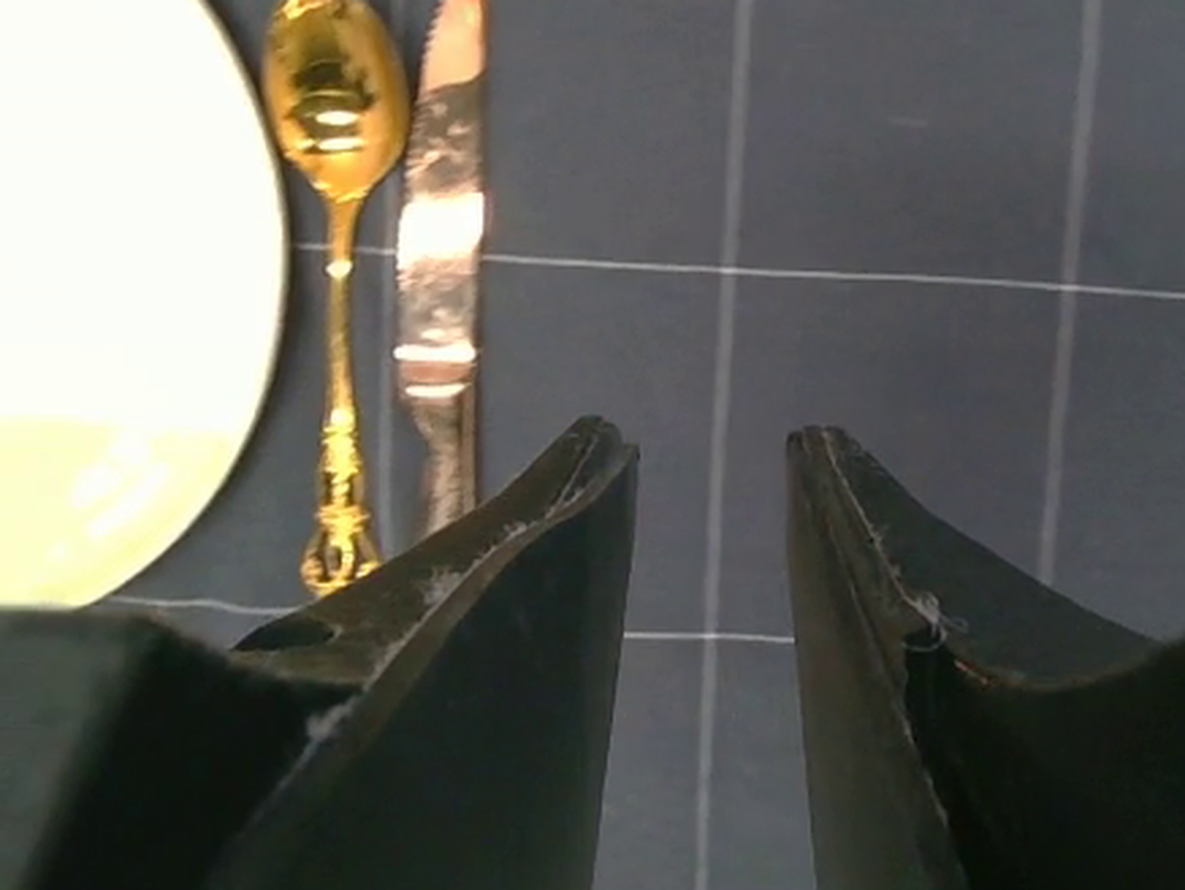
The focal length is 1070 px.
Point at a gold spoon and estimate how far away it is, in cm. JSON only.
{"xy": [337, 104], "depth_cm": 25.4}
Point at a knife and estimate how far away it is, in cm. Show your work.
Pixel: (440, 234)
Edge pixels: (396, 243), (478, 246)
Size in the image = √((478 - 396)² + (246 - 243)²) = 82 px
Actual size ≈ 2.1 cm
Distance from the camera = focal length × actual size / size in the image = 1070 × 2.1 / 82 = 27.4 cm
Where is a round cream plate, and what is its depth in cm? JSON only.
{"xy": [77, 215], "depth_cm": 26.9}
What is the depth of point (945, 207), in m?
0.27
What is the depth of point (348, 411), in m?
0.28
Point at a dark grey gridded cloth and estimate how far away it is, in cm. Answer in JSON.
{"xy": [939, 9], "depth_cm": 26.5}
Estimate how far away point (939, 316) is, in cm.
27.2
